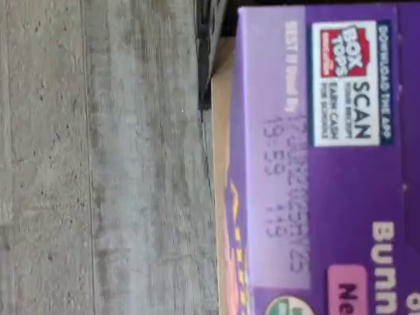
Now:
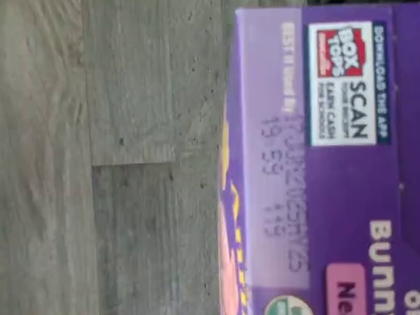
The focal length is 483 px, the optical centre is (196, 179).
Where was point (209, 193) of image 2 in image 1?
[61, 266]
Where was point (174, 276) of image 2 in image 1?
out of view
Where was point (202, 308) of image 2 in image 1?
out of view
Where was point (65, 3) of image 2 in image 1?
out of view
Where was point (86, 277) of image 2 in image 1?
out of view
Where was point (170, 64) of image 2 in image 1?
[10, 89]
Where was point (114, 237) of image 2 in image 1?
out of view
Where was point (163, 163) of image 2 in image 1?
out of view
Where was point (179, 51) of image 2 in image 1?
[21, 73]
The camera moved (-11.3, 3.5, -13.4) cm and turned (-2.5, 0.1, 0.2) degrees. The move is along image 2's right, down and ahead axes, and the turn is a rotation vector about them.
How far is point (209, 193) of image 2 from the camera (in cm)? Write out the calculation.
Same point in image 1: (61, 266)
Lens distortion: small
Without the rotation = (61, 266) rotated by (2.5, -0.1, -0.2) degrees = (61, 245)
Shift in x = 61 - 209 = -148 px
Pixels from centre = 61 - 196 = -135 px
Depth = (focal length * move right - pixels from centre * move ahead) / shift = (483 * (-11.3) - (-135) * (-13.4)) / (-148) = (-5457.9 - 1809) / (-148) = -7266.9 / (-148) = 49.1 cm
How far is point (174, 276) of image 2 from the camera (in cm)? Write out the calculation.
Same point in image 1: out of view, so can't triangulate
Depth by eye ~ 49.4 cm
